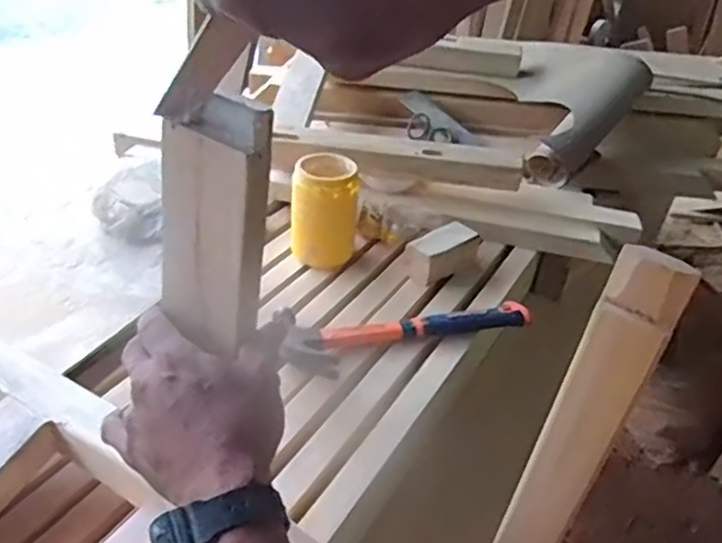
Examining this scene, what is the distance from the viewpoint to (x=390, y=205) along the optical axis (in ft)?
3.502

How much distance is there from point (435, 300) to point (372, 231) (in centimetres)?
16.1

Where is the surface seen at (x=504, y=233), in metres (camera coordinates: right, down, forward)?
(0.225, -0.060, 1.062)

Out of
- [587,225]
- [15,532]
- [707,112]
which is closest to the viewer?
[15,532]

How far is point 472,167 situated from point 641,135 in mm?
481

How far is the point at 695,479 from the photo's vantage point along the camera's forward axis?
1791 millimetres

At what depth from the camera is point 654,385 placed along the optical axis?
1.825m

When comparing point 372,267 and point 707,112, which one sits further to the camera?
point 707,112

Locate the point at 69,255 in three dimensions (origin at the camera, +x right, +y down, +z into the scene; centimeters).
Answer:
(-40.9, -2.2, 93.8)

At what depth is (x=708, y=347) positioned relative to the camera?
1.730 m

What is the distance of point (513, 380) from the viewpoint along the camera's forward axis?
3.726 ft

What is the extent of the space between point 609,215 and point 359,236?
39.4cm

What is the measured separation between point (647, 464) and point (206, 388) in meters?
1.777

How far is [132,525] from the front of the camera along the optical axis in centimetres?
56.3

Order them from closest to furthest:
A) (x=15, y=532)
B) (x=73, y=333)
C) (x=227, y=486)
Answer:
(x=227, y=486) < (x=15, y=532) < (x=73, y=333)

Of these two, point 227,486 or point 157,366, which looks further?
point 157,366

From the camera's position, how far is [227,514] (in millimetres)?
345

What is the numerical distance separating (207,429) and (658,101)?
1204 mm

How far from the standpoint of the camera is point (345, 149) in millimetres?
1078

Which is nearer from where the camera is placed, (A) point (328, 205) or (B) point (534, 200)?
(A) point (328, 205)

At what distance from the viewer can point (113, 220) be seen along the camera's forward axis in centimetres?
97.7

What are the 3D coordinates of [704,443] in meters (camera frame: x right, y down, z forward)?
(0.929, 0.464, 1.815)

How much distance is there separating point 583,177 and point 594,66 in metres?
0.206
